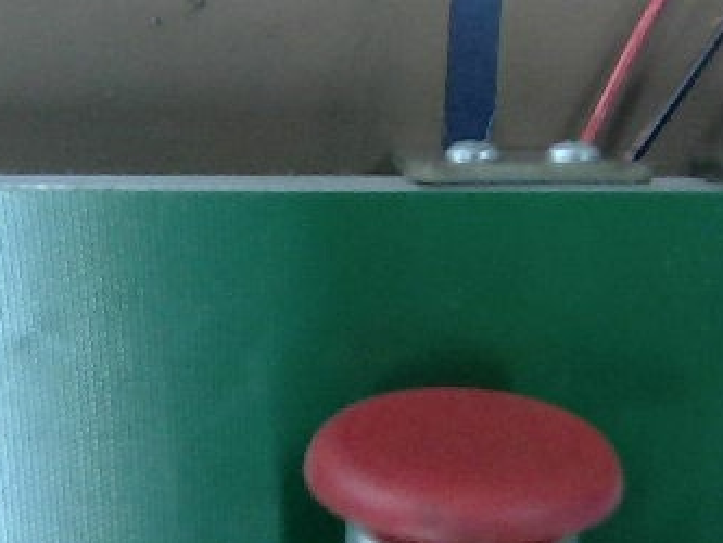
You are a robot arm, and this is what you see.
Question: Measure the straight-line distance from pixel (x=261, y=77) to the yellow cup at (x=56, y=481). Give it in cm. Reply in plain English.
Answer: I'd need a view that shows the yellow cup, and this one doesn't.

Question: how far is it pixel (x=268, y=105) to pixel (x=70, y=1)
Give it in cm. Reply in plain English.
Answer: My estimate is 4.5 cm.

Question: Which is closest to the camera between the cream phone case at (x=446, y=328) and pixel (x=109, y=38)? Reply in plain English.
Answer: No cream phone case in view, so I can't say.

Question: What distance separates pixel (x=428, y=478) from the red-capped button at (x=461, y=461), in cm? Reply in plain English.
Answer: roughly 0.6 cm

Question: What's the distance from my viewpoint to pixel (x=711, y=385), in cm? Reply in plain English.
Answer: About 14.5 cm from the camera.

